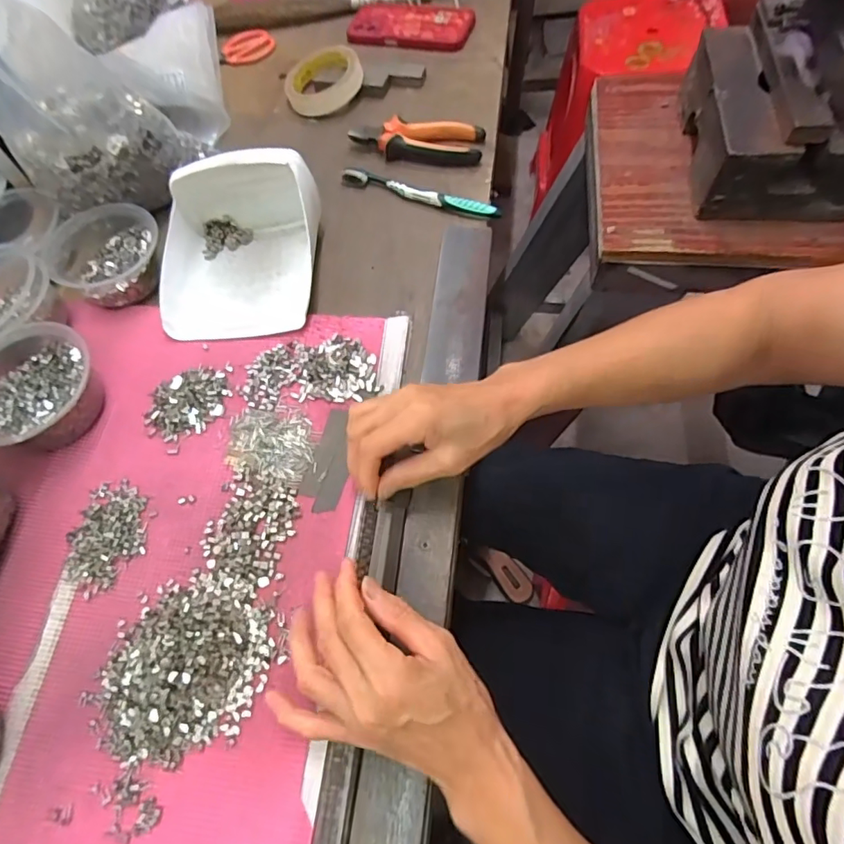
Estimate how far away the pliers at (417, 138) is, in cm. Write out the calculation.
Edge pixels: (348, 131), (484, 143)
Physical size across the line of sight ~ 15.6 cm
Size in pixels = sqrt((484 - 348)**2 + (143 - 131)**2) = 137 px
Focal length ~ 520 px
Depth = focal length * physical size / size in pixels = 520 * 15.6 / 137 = 59.2 cm
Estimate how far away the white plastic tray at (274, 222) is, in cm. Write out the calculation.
Edge pixels: (241, 149), (241, 339)
Physical size across the line of sight ~ 18.5 cm
Size in pixels = 339 - 149 = 190 px
Depth = focal length * physical size / size in pixels = 520 * 18.5 / 190 = 50.6 cm
